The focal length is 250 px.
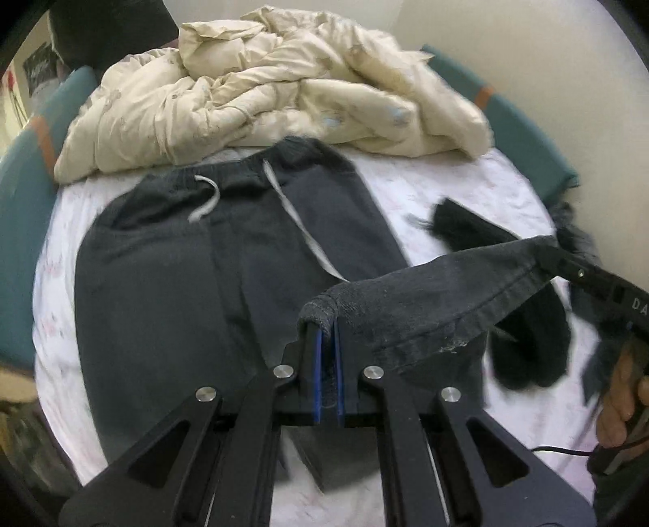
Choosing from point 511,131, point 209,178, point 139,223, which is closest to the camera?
point 139,223

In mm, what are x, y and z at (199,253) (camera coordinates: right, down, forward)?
(-180, -10, 326)

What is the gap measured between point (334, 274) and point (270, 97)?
0.40 meters

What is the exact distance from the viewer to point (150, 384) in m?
0.23

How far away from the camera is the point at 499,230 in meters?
0.38

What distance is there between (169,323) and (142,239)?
141 millimetres

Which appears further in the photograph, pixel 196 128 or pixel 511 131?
pixel 511 131

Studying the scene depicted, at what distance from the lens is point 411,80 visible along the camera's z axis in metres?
0.42

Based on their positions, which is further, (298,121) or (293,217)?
(298,121)

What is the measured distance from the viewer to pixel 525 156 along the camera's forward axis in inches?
24.96

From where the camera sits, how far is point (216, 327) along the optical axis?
0.940 ft

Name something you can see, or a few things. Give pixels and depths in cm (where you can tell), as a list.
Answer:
- crumpled cream duvet (260, 93): 42.3 cm
- leg hem (446, 300)

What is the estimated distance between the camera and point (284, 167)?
1.348ft

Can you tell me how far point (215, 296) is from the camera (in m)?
0.30

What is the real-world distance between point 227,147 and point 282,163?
5.93 inches

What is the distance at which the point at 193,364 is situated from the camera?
26.2 centimetres

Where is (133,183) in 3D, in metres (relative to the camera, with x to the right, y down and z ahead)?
(-0.382, -0.154, 0.371)

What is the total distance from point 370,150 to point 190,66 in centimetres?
47.6
